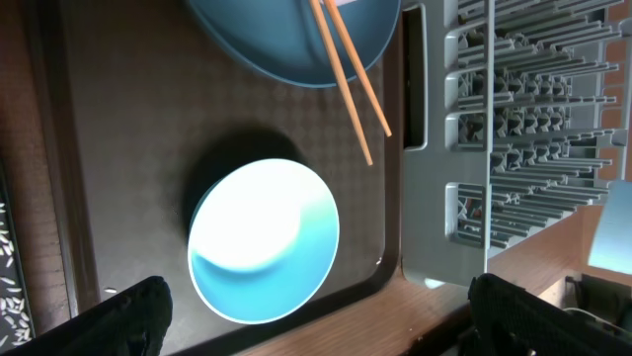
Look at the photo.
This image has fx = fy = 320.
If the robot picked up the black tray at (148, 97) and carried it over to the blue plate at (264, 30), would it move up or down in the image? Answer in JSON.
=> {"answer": "up"}
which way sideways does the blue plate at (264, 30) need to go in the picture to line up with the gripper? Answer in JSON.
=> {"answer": "right"}
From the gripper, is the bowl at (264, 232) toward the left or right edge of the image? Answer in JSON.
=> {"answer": "left"}
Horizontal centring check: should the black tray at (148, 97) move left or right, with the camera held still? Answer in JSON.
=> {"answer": "right"}
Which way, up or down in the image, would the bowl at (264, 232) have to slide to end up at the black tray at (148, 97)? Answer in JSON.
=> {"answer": "up"}
